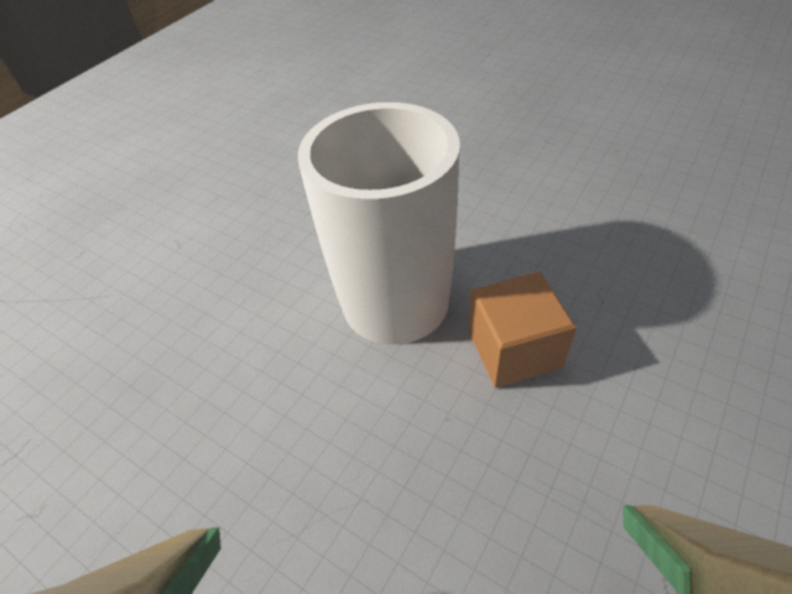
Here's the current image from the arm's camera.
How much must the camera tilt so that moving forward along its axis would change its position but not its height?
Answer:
50 degrees.
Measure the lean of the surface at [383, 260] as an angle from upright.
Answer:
1 degree.
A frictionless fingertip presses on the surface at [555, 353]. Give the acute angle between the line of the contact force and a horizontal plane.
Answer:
0 degrees.
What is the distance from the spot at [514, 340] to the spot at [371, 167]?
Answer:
76 millimeters.
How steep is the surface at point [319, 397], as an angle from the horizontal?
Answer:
0 degrees.
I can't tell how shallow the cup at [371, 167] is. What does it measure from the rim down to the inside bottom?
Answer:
64 millimeters.
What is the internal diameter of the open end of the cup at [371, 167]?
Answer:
40 millimeters.
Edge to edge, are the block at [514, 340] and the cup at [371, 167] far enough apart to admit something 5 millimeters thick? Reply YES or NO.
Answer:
YES.
